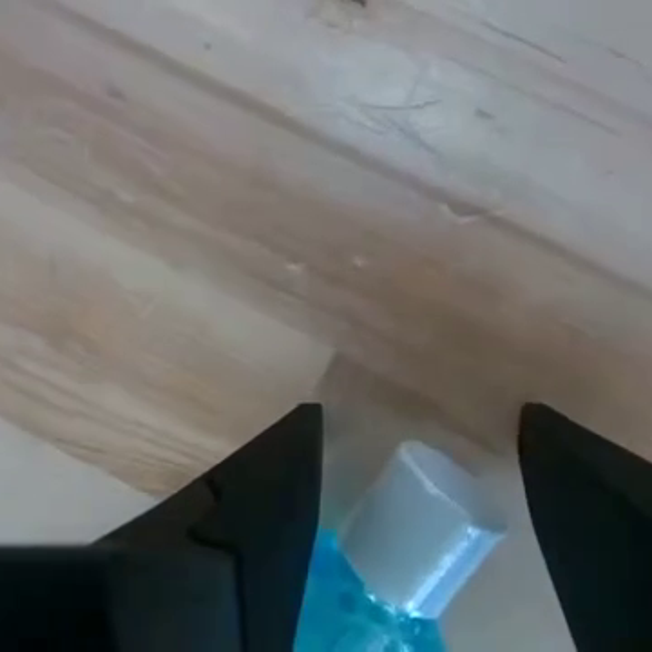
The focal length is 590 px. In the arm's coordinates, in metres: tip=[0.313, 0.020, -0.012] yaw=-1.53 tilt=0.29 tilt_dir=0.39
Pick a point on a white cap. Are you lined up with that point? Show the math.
White cap: at (393, 544)
Going straight down, the gripper lands at: (420, 427)
Gap right in the image ≈ -0.005 m
Gap up in the image ≈ -0.016 m
Image right, in the arm's axes = (cos(yaw), sin(yaw)) = (cos(-1.53), sin(-1.53)) = (0.041, -0.999)
Image up, in the arm's axes = (-sin(yaw), cos(yaw)) = (0.999, 0.041)
Move = gap right × image right + gap up × image up = -0.005 × (0.041, -0.999) + (-0.016) × (0.999, 0.041) = (-0.016, 0.004) m
Goal = tip + move = (0.313, 0.020) + (-0.016, 0.004) = (0.297, 0.024) m
Length of the move = √((-0.016)² + 0.004²) = 0.016 m
Lined up (within 0.02 m)? 0.016 < 0.02, so yes
